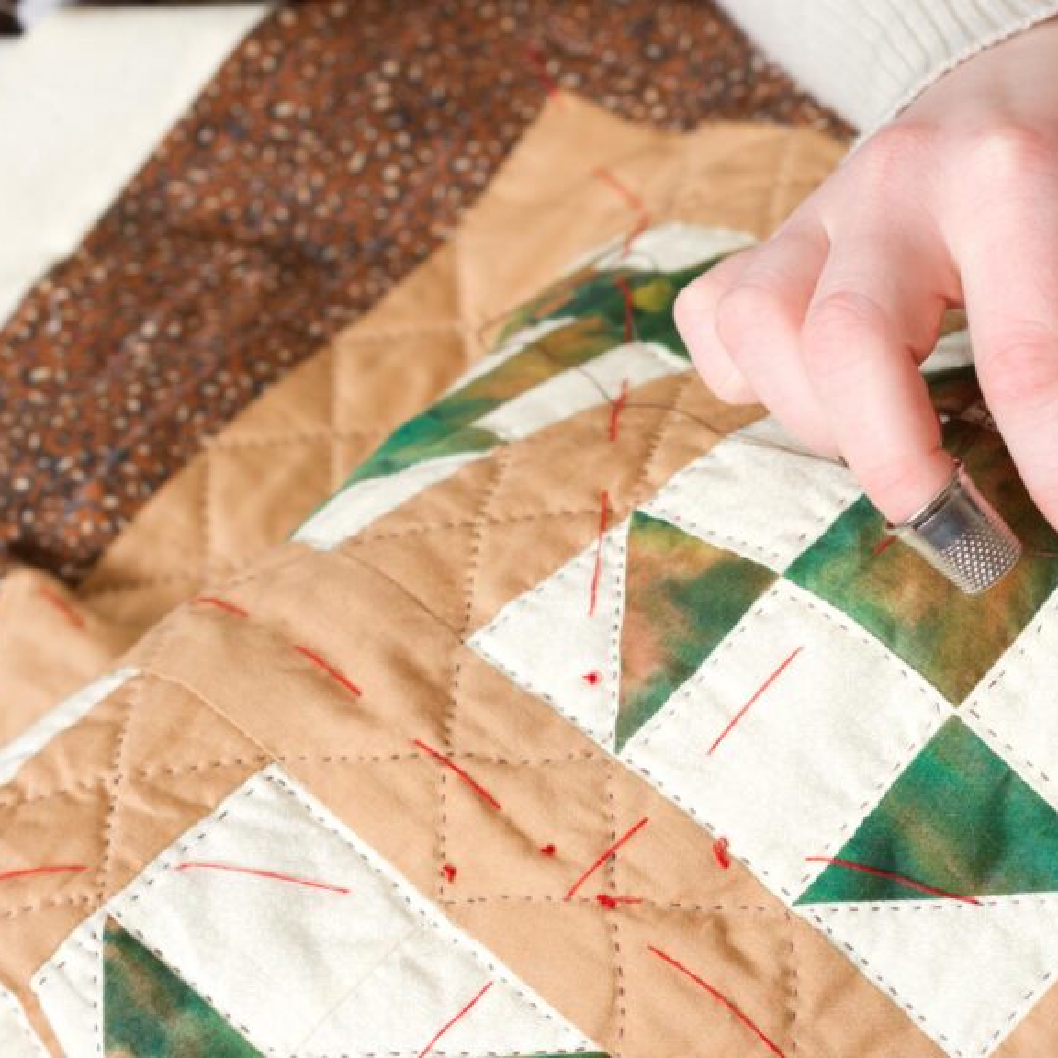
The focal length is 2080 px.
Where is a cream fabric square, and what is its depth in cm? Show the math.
Pixel: (788, 733)
Endpoints: (702, 820), (882, 647)
Span in pixels = sqrt((882 - 702)^2 + (820 - 647)^2) = 250 px
Real span ≈ 5.0 cm
Distance = focal length * real span / span in pixels = 2080 * 5.0 / 250 = 41.6 cm
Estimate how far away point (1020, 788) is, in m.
0.412
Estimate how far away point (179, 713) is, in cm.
44.2
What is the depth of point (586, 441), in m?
0.471
